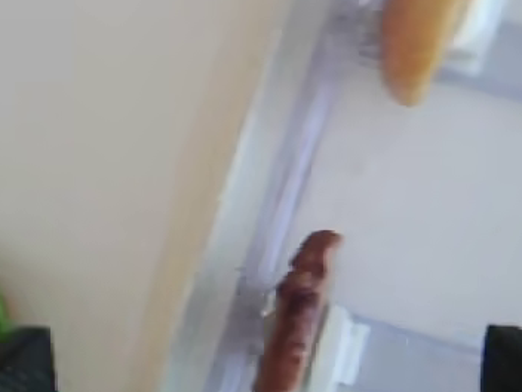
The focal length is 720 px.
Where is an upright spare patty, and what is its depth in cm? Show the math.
Location: (286, 345)
Edge pixels: (266, 339), (313, 351)
Size in pixels = sqrt((313 - 266)^2 + (351 - 339)^2) = 49 px
True size ≈ 1.7 cm
Distance from the camera = focal length * true size / size in pixels = 720 * 1.7 / 49 = 25.0 cm
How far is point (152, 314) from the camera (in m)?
0.344
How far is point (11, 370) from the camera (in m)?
0.102
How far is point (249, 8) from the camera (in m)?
0.353
